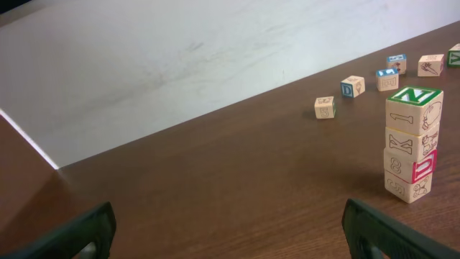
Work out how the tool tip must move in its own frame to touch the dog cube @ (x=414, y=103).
15.2 centimeters right; 0.8 centimeters up; 11.0 centimeters forward
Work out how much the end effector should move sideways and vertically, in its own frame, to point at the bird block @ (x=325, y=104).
16.6 centimeters right; 6.9 centimeters down
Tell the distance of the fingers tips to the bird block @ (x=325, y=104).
36.5 centimeters
